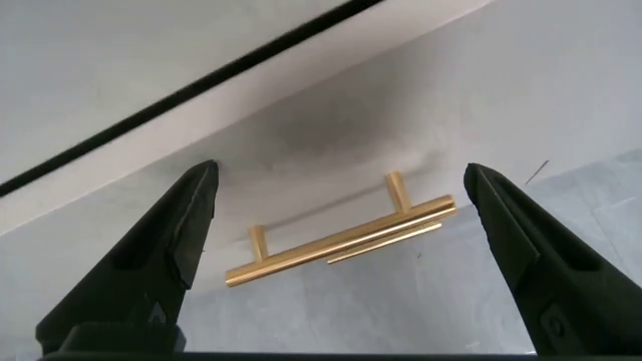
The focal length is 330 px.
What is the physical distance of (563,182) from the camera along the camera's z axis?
539 millimetres

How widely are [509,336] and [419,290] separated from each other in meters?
0.15

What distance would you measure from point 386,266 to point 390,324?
0.327 ft

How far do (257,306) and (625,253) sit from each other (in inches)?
25.51

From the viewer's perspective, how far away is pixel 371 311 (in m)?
0.60

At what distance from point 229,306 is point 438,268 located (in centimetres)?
45.0

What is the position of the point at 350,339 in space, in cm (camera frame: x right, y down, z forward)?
(5.5, 29.0, 59.7)

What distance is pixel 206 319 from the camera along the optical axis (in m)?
0.74

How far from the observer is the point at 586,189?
1.732 ft

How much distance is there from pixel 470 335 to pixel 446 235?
0.17 metres

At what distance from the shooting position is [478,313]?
0.54 m

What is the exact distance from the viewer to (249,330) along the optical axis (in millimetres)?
687

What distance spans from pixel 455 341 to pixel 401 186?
1.451ft

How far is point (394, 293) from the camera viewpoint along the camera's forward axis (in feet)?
1.94

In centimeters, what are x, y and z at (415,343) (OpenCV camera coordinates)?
(15.7, 26.8, 53.7)

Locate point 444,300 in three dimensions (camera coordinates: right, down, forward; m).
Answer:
(0.213, 0.206, 0.560)

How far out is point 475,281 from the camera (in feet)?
1.81

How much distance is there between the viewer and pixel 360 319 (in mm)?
599
